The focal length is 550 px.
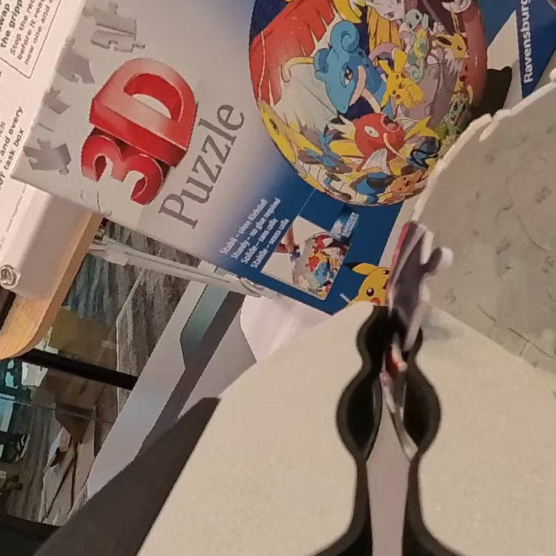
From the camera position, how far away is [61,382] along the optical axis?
425.1 cm

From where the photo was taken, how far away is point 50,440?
4.712 meters

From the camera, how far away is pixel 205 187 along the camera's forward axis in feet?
0.821

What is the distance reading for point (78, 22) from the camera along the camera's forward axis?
225 millimetres

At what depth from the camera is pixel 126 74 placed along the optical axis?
9.13 inches

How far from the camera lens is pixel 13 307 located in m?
0.371

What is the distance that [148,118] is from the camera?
0.238 meters

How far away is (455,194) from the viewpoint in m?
0.142
